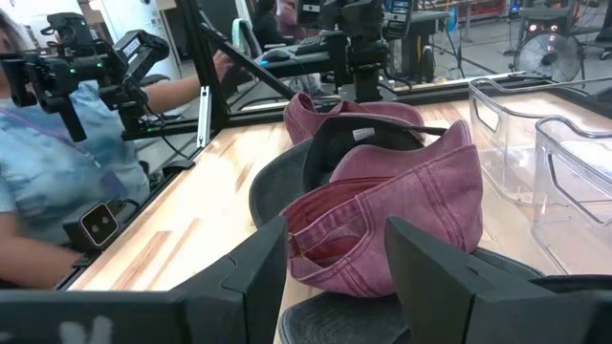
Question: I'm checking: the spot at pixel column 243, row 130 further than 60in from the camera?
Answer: no

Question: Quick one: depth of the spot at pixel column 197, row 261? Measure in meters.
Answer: 0.340m, roughly.

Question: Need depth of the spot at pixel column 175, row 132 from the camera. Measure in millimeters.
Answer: Its depth is about 808mm.

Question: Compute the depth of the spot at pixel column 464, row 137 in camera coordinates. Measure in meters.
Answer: That's 0.300m.

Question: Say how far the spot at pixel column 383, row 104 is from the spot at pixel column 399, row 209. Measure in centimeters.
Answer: Around 37.0cm, point to point.

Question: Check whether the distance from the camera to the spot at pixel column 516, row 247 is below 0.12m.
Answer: no

